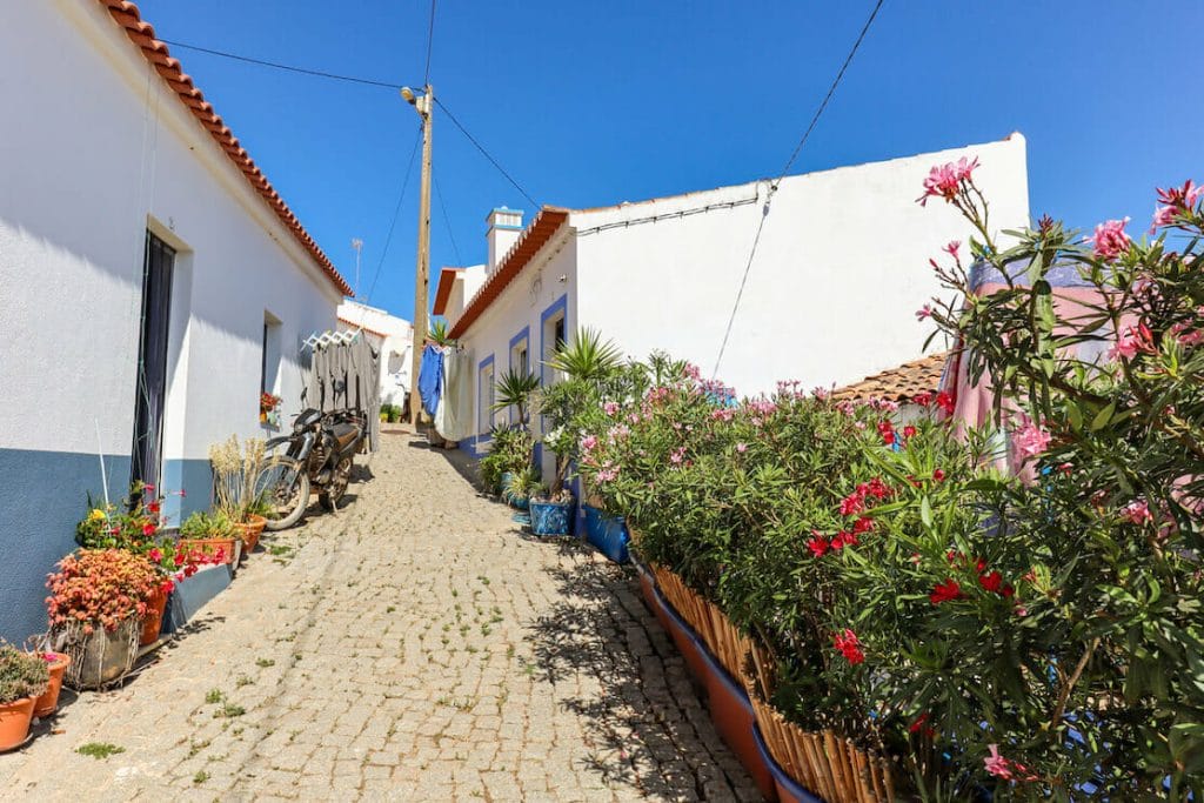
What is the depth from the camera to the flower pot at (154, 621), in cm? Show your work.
Edges: (159, 588), (147, 646)
Real span parallel to the image plane: about 35.6 cm
Apparent span = sqrt((159 - 147)^2 + (646 - 588)^2) = 59 px
Focal length: about 700 px
Distance = focal length * real span / apparent span = 700 * 35.6 / 59 = 422.4 cm
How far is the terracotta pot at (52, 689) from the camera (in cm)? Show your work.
Edges: (56, 652), (46, 717)
Real span parallel to the image plane: about 31.6 cm
Apparent span = sqrt((56 - 46)^2 + (717 - 652)^2) = 66 px
Distance = focal length * real span / apparent span = 700 * 31.6 / 66 = 335.2 cm
